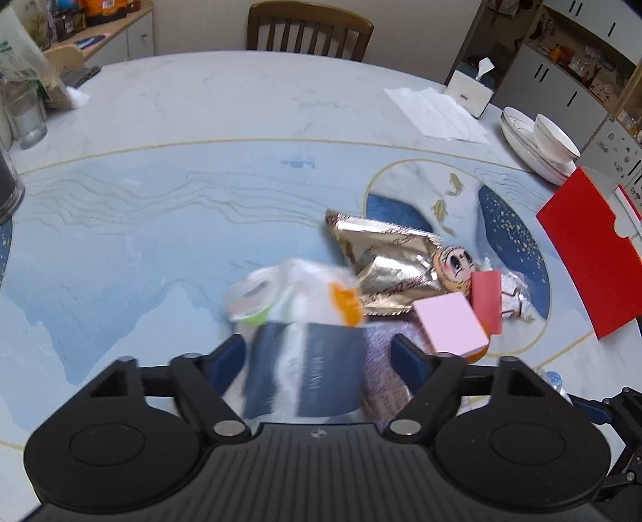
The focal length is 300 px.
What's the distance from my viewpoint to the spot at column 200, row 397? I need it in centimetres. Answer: 7.2 centimetres.
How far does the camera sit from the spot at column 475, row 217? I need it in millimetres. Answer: 309 millimetres.
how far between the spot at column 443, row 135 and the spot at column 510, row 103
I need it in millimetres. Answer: 2383 millimetres.
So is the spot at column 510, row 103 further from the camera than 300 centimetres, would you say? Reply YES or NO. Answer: NO.
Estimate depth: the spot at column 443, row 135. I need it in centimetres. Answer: 39.7 centimetres.
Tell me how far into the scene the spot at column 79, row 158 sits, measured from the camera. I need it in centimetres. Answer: 24.2 centimetres.
